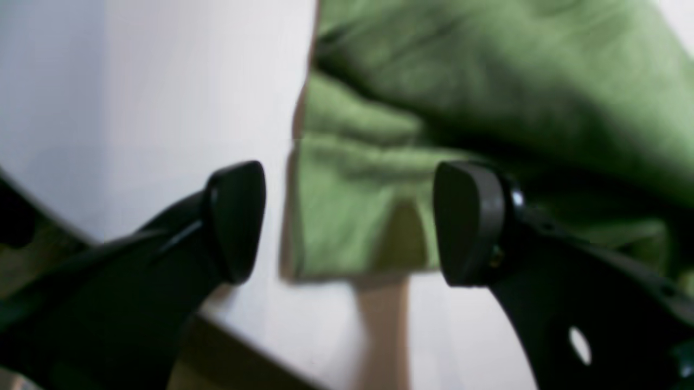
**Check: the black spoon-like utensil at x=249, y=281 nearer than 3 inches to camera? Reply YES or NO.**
Not in view

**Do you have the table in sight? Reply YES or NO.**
YES

